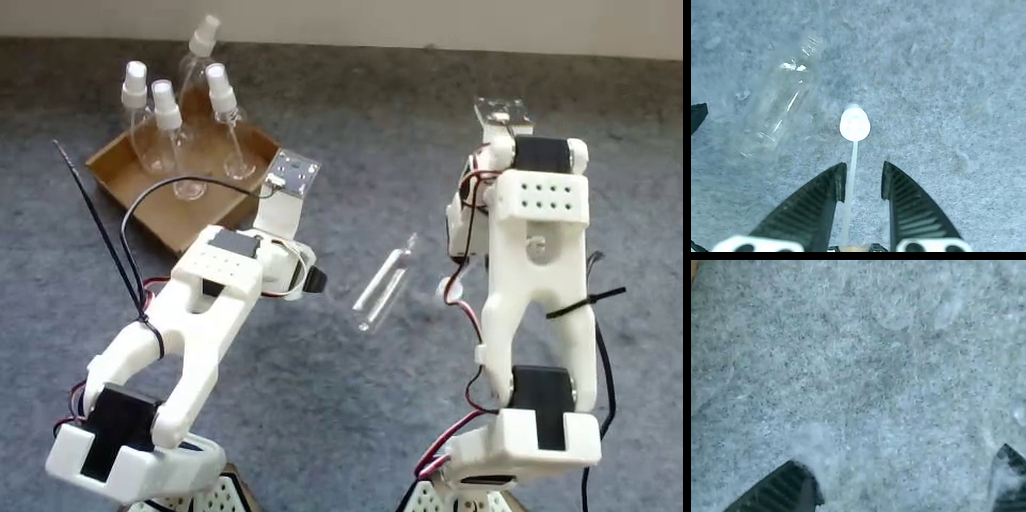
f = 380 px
Prompt: Could you estimate how far the spot at pixel (881, 469) is from the camera? I need it in centimetres. Round it. Don't use digits.
Response: Fifteen centimetres.

Prompt: please estimate depth for the spot at pixel (981, 270)
I need it in centimetres. Round it. Don't use digits.
Response: Fourteen centimetres.

Prompt: How far away from the viewer does the spot at pixel (866, 460) sit? I need it in centimetres. Round it. Don't use digits.
Response: Fifteen centimetres.

Prompt: Please tell me the depth of the spot at pixel (812, 307) as seen from the camera. I need it in centimetres. Round it. Don't use digits.
Response: Fourteen centimetres.

